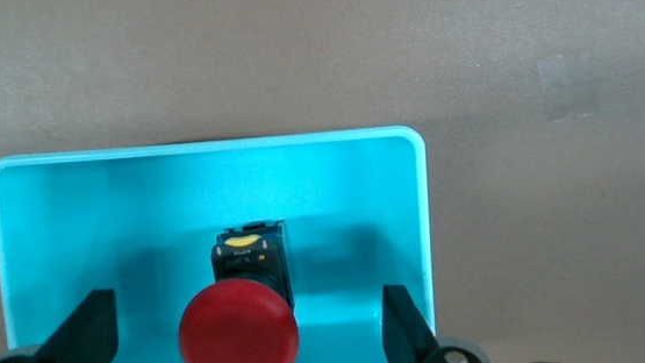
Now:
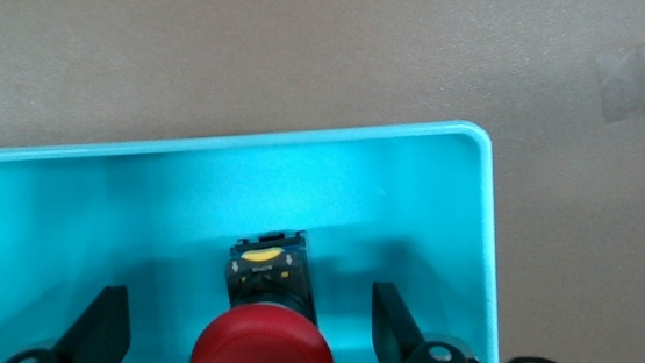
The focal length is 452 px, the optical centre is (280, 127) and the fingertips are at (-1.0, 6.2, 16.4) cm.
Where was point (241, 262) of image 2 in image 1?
[224, 247]
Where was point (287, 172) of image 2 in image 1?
[266, 170]
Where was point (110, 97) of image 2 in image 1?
[110, 105]
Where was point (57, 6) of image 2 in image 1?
[60, 25]
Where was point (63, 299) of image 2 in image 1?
[72, 282]
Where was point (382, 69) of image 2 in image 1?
[349, 76]
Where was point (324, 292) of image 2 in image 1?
[301, 274]
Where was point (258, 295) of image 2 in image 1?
[237, 273]
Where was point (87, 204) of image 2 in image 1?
[92, 200]
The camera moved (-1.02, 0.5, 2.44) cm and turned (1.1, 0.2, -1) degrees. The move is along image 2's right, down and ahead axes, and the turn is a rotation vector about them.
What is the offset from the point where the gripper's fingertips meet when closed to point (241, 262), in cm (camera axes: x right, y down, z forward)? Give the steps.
Same point in image 1: (224, 247)
Lens distortion: small
With the camera's turn undone = (224, 247) rotated by (-1.1, -0.2, 1) degrees = (220, 255)
Parallax in x = 220 − 241 = -21 px
Pixels from centre = 220 − 280 = -60 px
Depth = (focal length × move right − pixels from centre × move ahead) / parallax = (452 × (-1.02) − (-60) × 2.44) / (-21) = (-461.04 − (-146.4)) / (-21) = -314.64 / (-21) = 15.0 cm
Right of the camera = (x − centre x) × depth / focal length = (241 − 280) × 15.0 / 452 = -1.3 cm
Down from the camera = (y − centre y) × depth / focal length = (262 − 127) × 15.0 / 452 = 4.5 cm
From the fingertips = (right, down, depth) − fingertips = (-1.3, 4.5, 15.0) − (-1.0, 6.2, 16.4) = (-0.3, -1.7, -1.4) cm
Between the fingers? no
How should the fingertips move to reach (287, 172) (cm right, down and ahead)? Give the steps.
Same point in image 1: (266, 170)
Lens distortion: small
With the camera's turn undone = (266, 170) rotated by (-1.1, -0.2, 1) degrees = (264, 179)
Parallax in x = 264 − 287 = -23 px
Pixels from centre = 264 − 280 = -16 px
Depth = (focal length × move right − pixels from centre × move ahead) / parallax = (452 × (-1.02) − (-16) × 2.44) / (-23) = (-461.04 − (-39.04)) / (-23) = -422 / (-23) = 18.3 cm
Right of the camera = (x − centre x) × depth / focal length = (287 − 280) × 18.3 / 452 = 0.3 cm
Down from the camera = (y − centre y) × depth / focal length = (172 − 127) × 18.3 / 452 = 1.8 cm
From the fingertips = (right, down, depth) − fingertips = (0.3, 1.8, 18.3) − (-1.0, 6.2, 16.4) = (1.3, -4.4, 1.9) cm
Between the fingers? no
